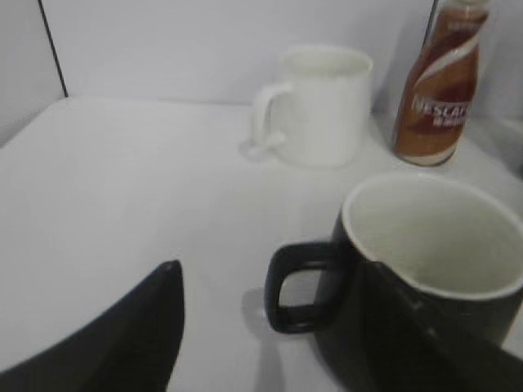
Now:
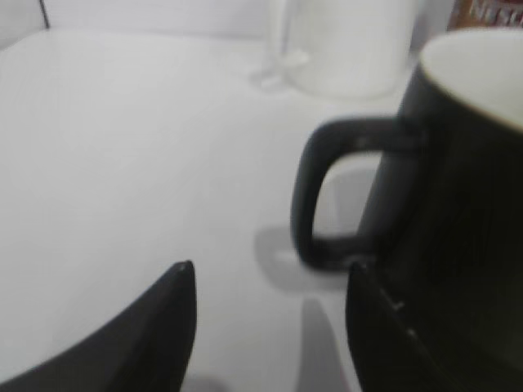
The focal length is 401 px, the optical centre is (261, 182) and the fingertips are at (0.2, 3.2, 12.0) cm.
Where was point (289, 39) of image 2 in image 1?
[272, 121]
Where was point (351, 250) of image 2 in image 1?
[306, 319]
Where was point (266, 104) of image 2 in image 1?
[253, 174]
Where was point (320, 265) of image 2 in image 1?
[283, 330]
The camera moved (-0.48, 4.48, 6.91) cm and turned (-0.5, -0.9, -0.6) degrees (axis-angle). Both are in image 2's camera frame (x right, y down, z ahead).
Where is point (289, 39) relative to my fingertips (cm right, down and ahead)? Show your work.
Same point in image 1: (272, 121)
Lens distortion: small
Corrected for the turn = (272, 121) rotated by (0.5, 0.9, 0.6) degrees = (279, 118)
Shift in y = 118 − 39 = 79 px
Pixels from centre = 118 − 182 = -64 px
Depth = (focal length × move down − pixels from centre × move ahead) / shift = (401 × 4.48 − (-64) × 6.91) / 79 = (1796.48 − (-442.24)) / 79 = 2238.72 / 79 = 28.3 cm
Right of the camera = (x − centre x) × depth / focal length = (289 − 261) × 28.3 / 401 = 2.0 cm
Down from the camera = (y − centre y) × depth / focal length = (39 − 182) × 28.3 / 401 = -10.1 cm
Offset = (right, down, depth) − fingertips = (2.0, -10.1, 28.3) − (0.2, 3.2, 12.0) = (1.8, -13.3, 16.3) cm
If I closed now, would that point be between the fingertips? no
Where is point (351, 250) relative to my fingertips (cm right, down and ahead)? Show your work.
Same point in image 1: (306, 319)
Lens distortion: small
Corrected for the turn = (306, 319) rotated by (0.5, 0.9, 0.6) degrees = (311, 316)
Shift in y = 316 − 250 = 66 px
Pixels from centre = 316 − 182 = 134 px
Depth = (focal length × move down − pixels from centre × move ahead) / shift = (401 × 4.48 − 134 × 6.91) / 66 = (1796.48 − 925.94) / 66 = 870.54 / 66 = 13.2 cm
Right of the camera = (x − centre x) × depth / focal length = (351 − 261) × 13.2 / 401 = 3.0 cm
Down from the camera = (y − centre y) × depth / focal length = (250 − 182) × 13.2 / 401 = 2.2 cm
Offset = (right, down, depth) − fingertips = (3.0, 2.2, 13.2) − (0.2, 3.2, 12.0) = (2.8, -1.0, 1.2) cm
If I closed now, would that point be between the fingertips? maybe
